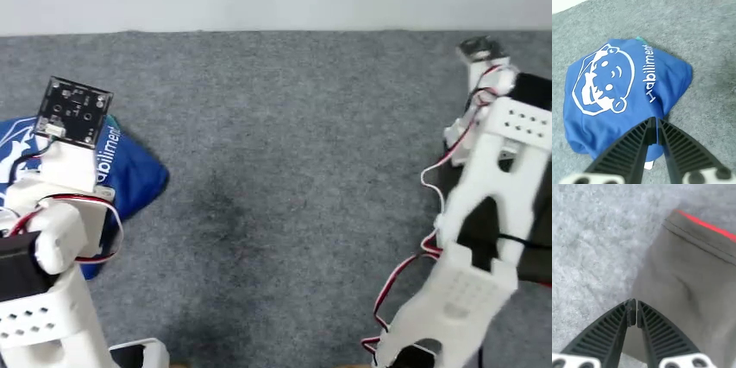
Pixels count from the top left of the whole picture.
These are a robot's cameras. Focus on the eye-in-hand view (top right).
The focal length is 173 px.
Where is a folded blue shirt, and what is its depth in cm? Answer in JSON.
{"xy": [621, 95], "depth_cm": 28.5}
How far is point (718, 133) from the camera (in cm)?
29.2
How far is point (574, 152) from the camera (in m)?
0.36
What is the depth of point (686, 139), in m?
0.10
